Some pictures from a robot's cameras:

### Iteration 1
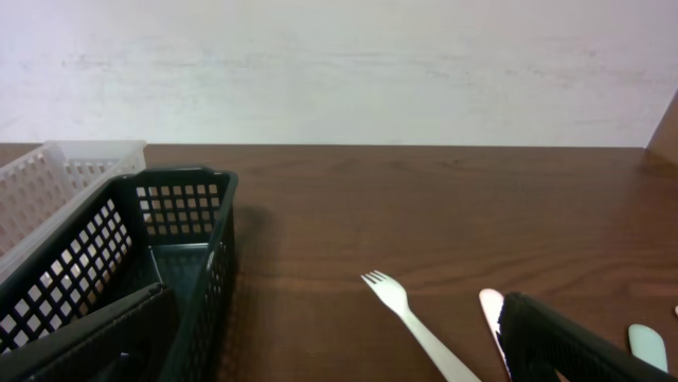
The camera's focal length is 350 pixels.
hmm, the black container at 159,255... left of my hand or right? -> Left.

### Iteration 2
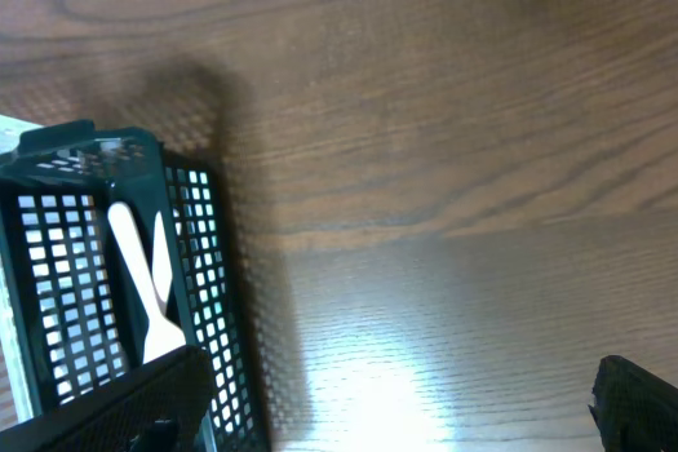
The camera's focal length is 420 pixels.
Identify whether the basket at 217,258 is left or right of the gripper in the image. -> Left.
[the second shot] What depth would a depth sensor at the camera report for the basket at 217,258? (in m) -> 0.321m.
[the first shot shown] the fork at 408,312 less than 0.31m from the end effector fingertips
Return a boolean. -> True
